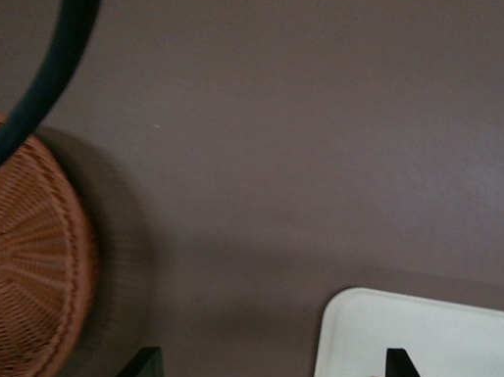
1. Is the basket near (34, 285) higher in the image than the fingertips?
Yes.
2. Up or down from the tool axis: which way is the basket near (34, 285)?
It's down in the gripper's frame.
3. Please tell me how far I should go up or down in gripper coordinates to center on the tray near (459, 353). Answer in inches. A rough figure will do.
Shift 3 in down.
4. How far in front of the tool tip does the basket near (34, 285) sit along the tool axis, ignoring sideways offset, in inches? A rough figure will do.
8 in in the pointing direction.
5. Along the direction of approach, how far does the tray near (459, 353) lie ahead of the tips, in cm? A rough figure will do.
16 cm more.
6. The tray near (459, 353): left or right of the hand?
Right, no doubt.
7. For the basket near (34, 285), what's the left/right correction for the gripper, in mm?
Approximately 257 mm left.
